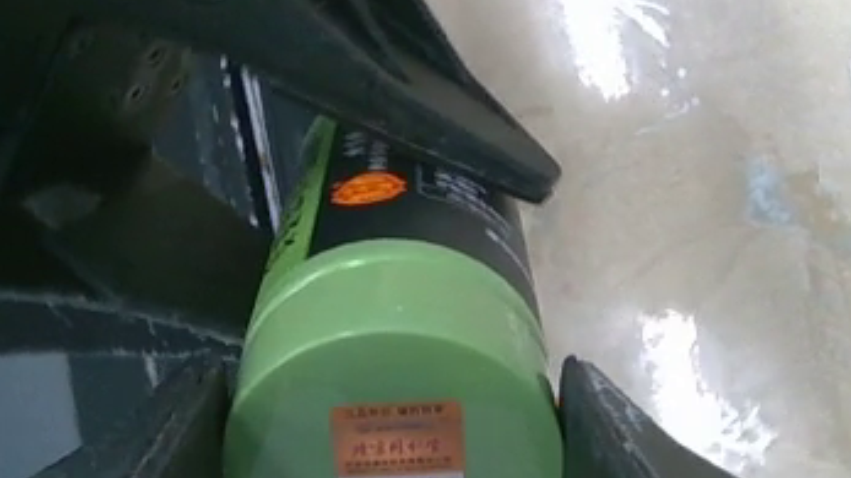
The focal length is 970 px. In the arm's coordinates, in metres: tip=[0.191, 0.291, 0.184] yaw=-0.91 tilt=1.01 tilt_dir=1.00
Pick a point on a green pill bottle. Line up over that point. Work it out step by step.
Green pill bottle: pixel (396, 435)
Where the gripper would land: (397, 380)
Error right in the picture ~ 0.008 m
Error up in the picture ~ -0.006 m
Picture right, in the arm's axes = (cos(yaw), sin(yaw)) = (cos(-0.91), sin(-0.91)) = (0.614, -0.790)
Picture up, in the arm's axes = (-sin(yaw), cos(yaw)) = (0.790, 0.614)
Move = error right * picture right + error up * picture up = 0.008 * (0.614, -0.790) + (-0.006) * (0.790, 0.614) = (0.000, -0.010) m
Target = tip + move = (0.191, 0.291) + (0.000, -0.010) = (0.191, 0.281) m
Distance to move = sqrt(0.000**2 + (-0.010)**2) = 0.010 m
Lined up already (within 0.02 m)? 0.010 < 0.02, so yes
